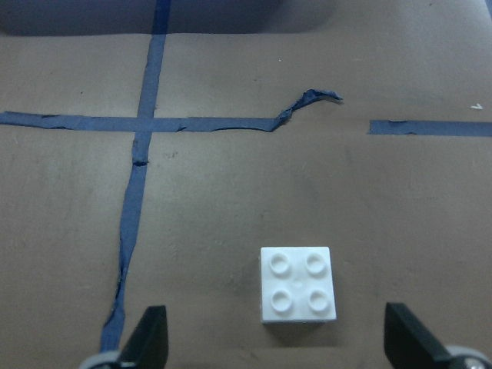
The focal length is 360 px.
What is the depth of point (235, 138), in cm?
21.1
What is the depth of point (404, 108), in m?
0.220
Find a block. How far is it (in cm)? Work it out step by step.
Position in the image: (297, 295)
Edge pixels: (297, 247), (298, 322)
Size in pixels = √((298 − 297)² + (322 − 247)²) = 75 px
Real size ≈ 3.2 cm
Depth = focal length × real size ÷ size in pixels = 360 × 3.2 ÷ 75 = 15.4 cm
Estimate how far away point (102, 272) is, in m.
0.179
